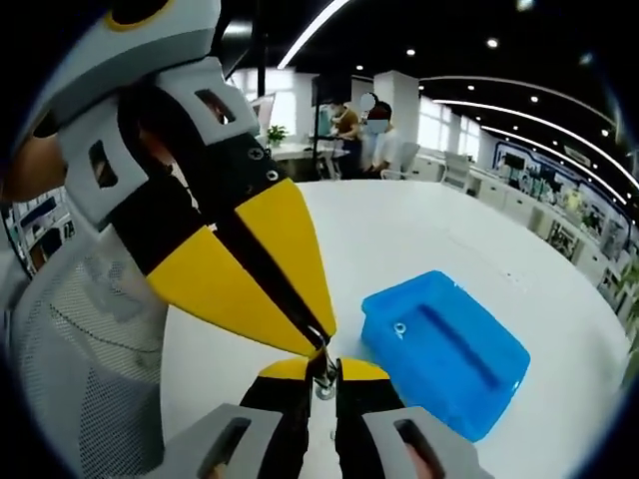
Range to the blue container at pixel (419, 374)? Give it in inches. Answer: 5.4 inches
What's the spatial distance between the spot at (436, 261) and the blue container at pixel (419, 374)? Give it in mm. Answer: 269 millimeters
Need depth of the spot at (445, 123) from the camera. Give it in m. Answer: 3.800 meters
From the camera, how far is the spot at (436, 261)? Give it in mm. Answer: 353 millimeters
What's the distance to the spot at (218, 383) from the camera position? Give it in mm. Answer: 158 millimeters
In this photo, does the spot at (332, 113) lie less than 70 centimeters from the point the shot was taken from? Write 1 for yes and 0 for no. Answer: 0
